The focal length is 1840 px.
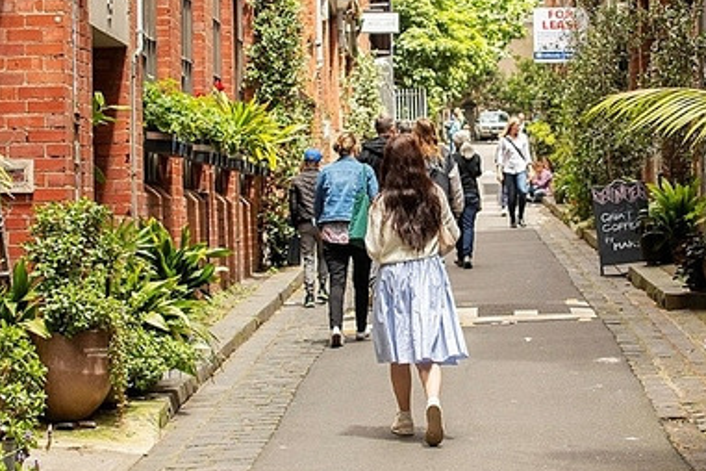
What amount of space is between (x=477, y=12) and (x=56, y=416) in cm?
5308

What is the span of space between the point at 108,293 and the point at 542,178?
101 feet

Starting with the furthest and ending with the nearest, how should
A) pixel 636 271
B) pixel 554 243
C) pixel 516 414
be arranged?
1. pixel 554 243
2. pixel 636 271
3. pixel 516 414

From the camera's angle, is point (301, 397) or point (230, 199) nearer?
point (301, 397)

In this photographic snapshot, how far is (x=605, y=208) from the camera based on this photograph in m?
20.1

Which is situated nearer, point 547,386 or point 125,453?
point 125,453

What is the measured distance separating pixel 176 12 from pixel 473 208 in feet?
23.1

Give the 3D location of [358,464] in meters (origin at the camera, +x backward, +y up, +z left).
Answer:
(-9.76, -1.21, -0.03)

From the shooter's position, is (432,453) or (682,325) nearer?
(432,453)

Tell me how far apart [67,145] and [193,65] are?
7357 millimetres

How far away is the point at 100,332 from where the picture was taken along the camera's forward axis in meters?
10.5

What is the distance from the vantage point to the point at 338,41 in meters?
36.4

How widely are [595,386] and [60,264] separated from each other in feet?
12.5

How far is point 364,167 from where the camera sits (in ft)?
52.3

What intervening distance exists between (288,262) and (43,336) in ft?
43.3

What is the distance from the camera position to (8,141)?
12.5 meters

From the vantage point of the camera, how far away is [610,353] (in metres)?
14.1

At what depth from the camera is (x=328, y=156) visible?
1260 inches

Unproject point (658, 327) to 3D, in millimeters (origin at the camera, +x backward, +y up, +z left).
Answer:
(-15508, -777, -2589)

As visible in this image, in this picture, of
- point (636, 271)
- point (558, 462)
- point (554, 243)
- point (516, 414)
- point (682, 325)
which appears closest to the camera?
point (558, 462)

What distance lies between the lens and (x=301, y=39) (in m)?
24.6

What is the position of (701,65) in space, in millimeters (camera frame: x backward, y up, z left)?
(-20029, 1858, -3816)

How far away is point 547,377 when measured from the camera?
12830 millimetres
